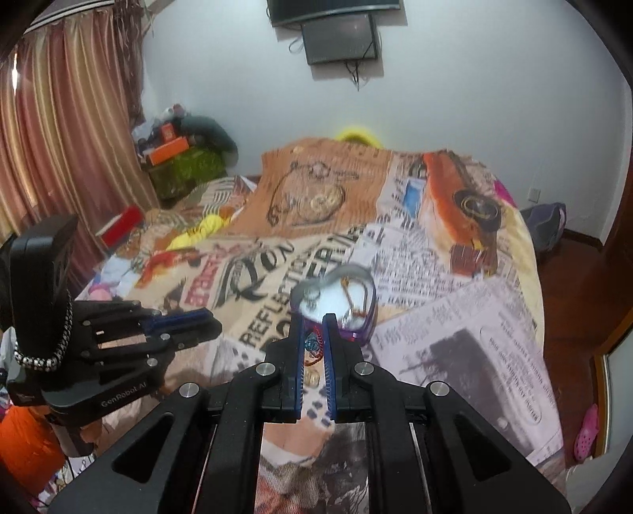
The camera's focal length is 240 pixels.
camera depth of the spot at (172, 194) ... 1536 mm.
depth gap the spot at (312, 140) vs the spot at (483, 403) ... 622 mm.
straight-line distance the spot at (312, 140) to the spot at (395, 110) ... 715 mm.
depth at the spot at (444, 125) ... 1050 mm.
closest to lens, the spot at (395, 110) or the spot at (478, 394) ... The spot at (478, 394).
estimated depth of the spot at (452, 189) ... 573 mm.
